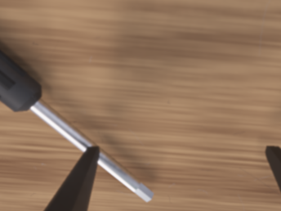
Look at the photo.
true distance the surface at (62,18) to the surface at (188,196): 4 in
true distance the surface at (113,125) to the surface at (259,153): 3 in
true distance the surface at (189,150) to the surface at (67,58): 3 in
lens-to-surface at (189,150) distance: 5 in
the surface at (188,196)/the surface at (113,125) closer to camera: The surface at (113,125)
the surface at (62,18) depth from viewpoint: 3 in
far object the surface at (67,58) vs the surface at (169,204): The surface at (169,204)
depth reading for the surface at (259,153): 5 in
